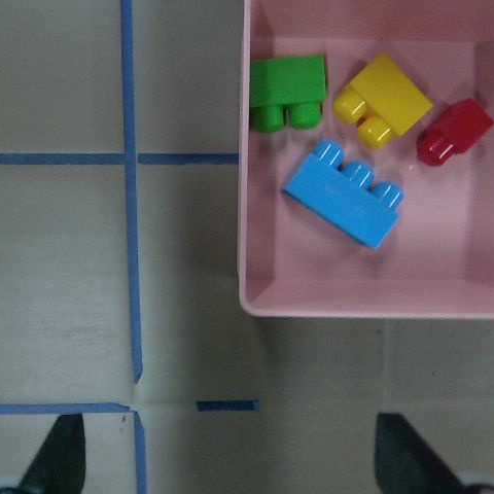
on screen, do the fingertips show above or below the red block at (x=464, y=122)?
Below.

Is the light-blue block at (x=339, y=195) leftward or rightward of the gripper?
Right.

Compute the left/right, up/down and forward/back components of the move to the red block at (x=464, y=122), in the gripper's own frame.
21.2 cm right, 13.5 cm up, 26.0 cm forward.

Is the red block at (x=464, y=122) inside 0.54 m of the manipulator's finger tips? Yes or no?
Yes.

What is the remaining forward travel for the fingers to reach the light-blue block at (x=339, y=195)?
25.7 cm.

